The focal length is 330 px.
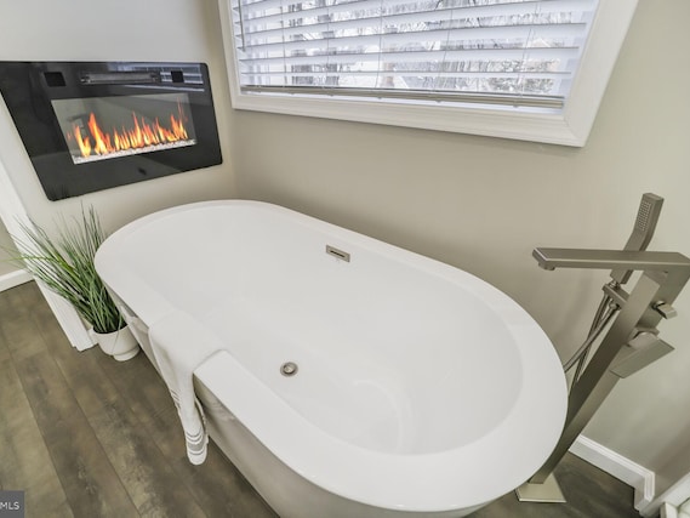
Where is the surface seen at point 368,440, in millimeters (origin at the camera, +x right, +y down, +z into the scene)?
(77, 631, 1145)

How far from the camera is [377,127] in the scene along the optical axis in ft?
4.17

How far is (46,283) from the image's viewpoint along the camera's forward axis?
136cm

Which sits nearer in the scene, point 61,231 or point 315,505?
point 315,505

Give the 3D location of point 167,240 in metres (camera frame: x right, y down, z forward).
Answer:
(-0.84, -0.09, 1.51)

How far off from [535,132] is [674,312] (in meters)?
0.54

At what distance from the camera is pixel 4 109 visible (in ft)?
3.88

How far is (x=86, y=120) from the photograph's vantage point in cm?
140

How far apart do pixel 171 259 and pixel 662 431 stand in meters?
1.94

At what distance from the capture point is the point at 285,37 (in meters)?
1.42

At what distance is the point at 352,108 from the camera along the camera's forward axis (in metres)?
1.28

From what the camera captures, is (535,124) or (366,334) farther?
(366,334)

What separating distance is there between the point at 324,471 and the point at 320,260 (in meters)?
0.93

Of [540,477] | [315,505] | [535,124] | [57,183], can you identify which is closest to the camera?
[315,505]

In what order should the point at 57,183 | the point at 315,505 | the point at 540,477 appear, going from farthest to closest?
the point at 57,183 > the point at 540,477 > the point at 315,505

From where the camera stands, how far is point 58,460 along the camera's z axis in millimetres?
1180

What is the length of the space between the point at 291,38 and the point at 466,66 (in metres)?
0.79

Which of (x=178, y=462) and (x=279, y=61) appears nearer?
(x=178, y=462)

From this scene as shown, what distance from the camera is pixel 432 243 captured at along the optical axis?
4.30 feet

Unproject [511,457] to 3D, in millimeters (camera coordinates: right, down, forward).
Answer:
(296, 357, 606)

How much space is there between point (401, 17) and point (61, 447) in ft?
6.55

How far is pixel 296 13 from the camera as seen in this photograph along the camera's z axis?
4.35 ft

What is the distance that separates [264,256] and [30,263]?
39.8 inches
